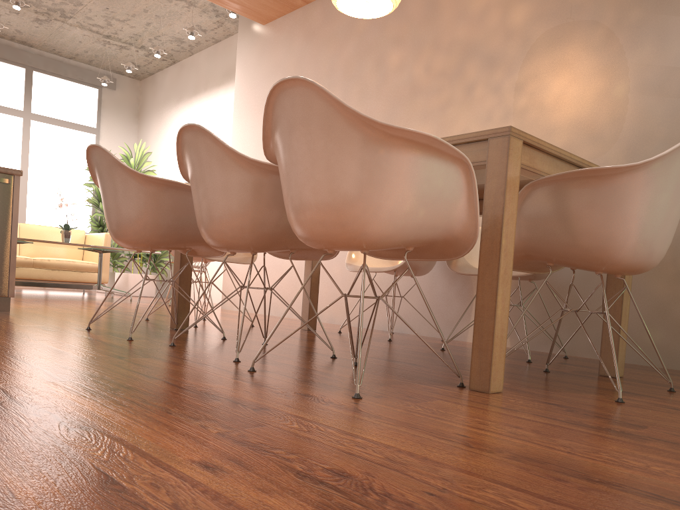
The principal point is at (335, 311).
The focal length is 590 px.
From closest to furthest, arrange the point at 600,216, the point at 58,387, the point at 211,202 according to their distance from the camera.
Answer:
the point at 58,387 → the point at 600,216 → the point at 211,202

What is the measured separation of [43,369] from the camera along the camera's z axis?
167 centimetres

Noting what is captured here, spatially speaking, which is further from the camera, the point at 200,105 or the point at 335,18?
the point at 200,105

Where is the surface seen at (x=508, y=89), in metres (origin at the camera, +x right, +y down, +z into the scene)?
(1.09, -1.40, 3.71)

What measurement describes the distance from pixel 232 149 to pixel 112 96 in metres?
8.15

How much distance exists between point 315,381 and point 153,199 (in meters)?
1.32

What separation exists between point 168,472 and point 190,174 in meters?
1.69

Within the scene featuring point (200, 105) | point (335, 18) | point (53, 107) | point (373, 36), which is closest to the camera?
point (373, 36)

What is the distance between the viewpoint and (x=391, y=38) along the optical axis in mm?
4454

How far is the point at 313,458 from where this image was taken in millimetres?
982

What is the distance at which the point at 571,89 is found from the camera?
3.41 m

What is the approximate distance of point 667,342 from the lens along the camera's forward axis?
9.84 ft

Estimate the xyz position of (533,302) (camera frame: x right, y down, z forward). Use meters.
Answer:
(1.20, -0.06, 3.55)

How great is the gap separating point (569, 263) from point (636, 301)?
4.41 ft

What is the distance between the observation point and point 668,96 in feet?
9.93

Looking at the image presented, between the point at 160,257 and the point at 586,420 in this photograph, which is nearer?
the point at 586,420

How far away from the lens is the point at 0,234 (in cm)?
365

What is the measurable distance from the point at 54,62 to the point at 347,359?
8.23 metres

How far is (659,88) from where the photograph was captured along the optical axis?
3.06m

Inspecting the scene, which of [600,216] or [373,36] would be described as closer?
[600,216]

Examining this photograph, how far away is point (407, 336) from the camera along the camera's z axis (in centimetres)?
401

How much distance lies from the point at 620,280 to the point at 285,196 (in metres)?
1.49

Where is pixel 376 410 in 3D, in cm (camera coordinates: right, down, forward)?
(10, 24, 142)
